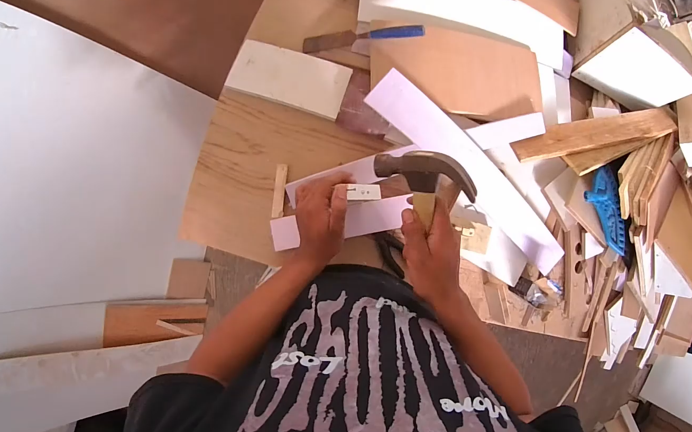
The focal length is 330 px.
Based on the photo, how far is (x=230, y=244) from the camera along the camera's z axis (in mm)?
612

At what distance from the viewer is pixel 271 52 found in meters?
0.595

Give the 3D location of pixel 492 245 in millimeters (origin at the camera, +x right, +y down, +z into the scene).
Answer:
(324, 62, 667)

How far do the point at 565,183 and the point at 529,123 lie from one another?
17.4cm

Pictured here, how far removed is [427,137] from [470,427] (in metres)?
0.493

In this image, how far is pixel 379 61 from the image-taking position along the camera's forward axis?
0.593 metres

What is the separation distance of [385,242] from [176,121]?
912 millimetres

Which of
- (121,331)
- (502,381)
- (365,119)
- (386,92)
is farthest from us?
(121,331)

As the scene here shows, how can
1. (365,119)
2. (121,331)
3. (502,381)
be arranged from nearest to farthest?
(502,381) → (365,119) → (121,331)

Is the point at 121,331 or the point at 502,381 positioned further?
the point at 121,331

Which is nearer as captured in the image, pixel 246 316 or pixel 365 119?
pixel 246 316

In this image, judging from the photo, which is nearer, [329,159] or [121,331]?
[329,159]

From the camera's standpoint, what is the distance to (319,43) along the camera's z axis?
595 mm

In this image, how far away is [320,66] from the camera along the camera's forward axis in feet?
1.995

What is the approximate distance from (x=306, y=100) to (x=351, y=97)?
0.089 meters

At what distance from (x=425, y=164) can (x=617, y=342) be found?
0.965 metres

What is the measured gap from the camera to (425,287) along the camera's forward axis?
38.9 cm

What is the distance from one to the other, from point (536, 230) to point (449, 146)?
0.992 feet

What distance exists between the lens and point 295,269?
0.467 meters

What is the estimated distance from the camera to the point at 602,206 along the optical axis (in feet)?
1.952

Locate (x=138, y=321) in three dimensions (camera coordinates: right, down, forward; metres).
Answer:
(-0.809, 0.400, 1.029)

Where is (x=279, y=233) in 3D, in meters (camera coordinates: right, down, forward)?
(-0.128, 0.033, 0.619)

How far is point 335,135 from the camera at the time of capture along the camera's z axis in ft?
2.084
